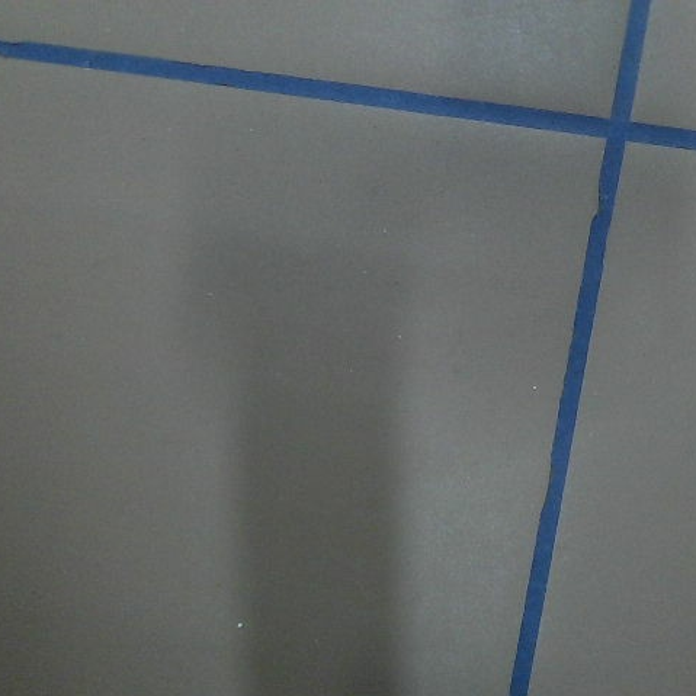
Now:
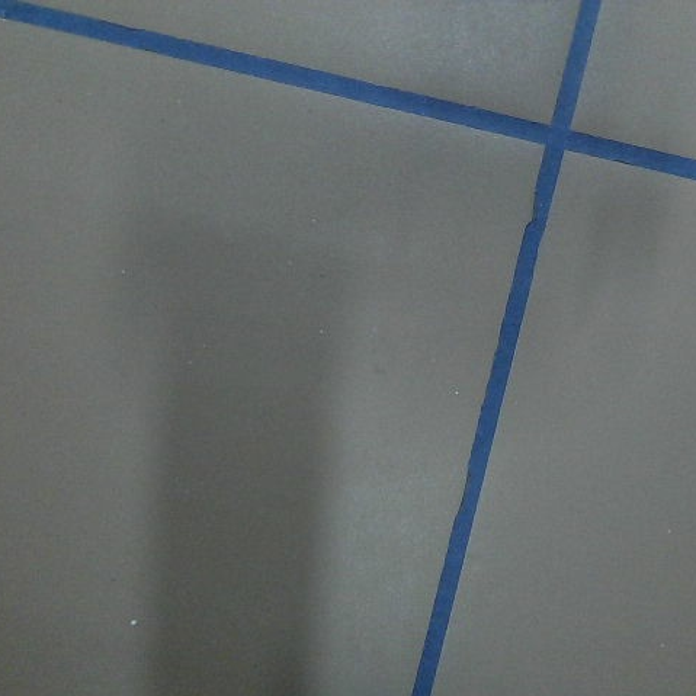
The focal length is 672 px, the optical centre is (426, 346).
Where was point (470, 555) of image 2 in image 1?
[558, 546]
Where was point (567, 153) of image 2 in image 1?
[628, 144]
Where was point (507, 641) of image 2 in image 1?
[601, 630]
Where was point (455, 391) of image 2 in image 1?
[533, 386]
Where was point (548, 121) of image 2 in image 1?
[607, 115]
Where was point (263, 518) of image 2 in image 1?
[355, 519]
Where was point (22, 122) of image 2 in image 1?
[110, 162]
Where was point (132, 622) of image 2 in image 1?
[232, 624]
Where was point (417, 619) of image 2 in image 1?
[510, 612]
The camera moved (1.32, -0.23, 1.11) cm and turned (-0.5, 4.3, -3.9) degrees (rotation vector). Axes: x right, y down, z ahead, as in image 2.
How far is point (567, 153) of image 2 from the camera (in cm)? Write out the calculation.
In image 1: (628, 144)
Lens distortion: small
With the camera's turn undone = (628, 144) rotated by (0.5, -4.3, 3.9) degrees = (588, 154)
Shift in x = 588 - 567 = 21 px
Pixels from centre = 588 - 426 = 162 px
Depth = (focal length × move right - pixels from centre × move ahead) / shift = (672 × 1.32 - 162 × 1.11) / 21 = (887.04 - 179.82) / 21 = 707.22 / 21 = 33.7 cm
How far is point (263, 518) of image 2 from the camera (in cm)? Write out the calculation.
In image 1: (355, 519)
Lens distortion: small
With the camera's turn undone = (355, 519) rotated by (0.5, -4.3, 3.9) degrees = (292, 508)
Shift in x = 292 - 263 = 29 px
Pixels from centre = 292 - 426 = -134 px
Depth = (focal length × move right - pixels from centre × move ahead) / shift = (672 × 1.32 - (-134) × 1.11) / 29 = (887.04 - (-148.74)) / 29 = 1035.78 / 29 = 35.7 cm
